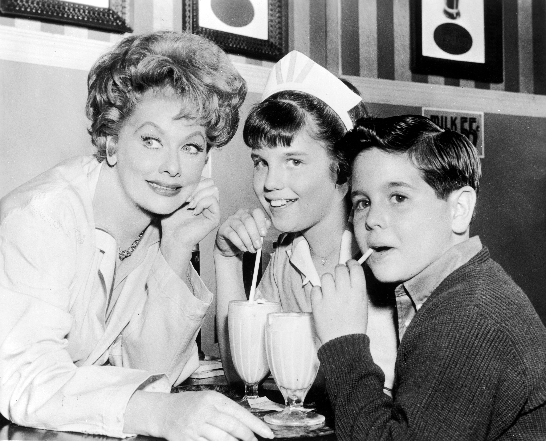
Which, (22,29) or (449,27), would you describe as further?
(449,27)

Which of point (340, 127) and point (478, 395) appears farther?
point (340, 127)

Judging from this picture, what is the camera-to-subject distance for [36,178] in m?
1.40

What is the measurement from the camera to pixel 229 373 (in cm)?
145

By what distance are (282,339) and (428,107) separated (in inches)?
118

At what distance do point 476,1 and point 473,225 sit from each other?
142cm

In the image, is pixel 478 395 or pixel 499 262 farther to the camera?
pixel 499 262

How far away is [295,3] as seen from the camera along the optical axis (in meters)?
3.29

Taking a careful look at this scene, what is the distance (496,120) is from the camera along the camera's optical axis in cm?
386

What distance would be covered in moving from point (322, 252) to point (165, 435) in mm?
950

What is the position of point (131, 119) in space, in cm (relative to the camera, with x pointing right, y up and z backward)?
(-39, 28, -153)

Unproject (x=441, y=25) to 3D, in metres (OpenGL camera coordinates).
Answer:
(1.06, 1.23, -3.51)

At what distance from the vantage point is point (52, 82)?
2670 mm

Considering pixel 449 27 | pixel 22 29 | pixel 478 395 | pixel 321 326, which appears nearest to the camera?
pixel 478 395

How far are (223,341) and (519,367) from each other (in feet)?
2.75

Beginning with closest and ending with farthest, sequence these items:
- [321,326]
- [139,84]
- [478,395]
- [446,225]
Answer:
[478,395] < [321,326] < [446,225] < [139,84]

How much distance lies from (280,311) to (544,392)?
0.50m

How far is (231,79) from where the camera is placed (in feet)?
5.33

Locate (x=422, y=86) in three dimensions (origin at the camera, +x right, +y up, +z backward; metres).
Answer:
(0.99, 0.89, -3.68)

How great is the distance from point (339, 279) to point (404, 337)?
159 mm

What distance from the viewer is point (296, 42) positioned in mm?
3250

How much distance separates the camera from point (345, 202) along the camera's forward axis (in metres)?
1.77

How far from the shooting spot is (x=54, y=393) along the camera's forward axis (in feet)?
3.22
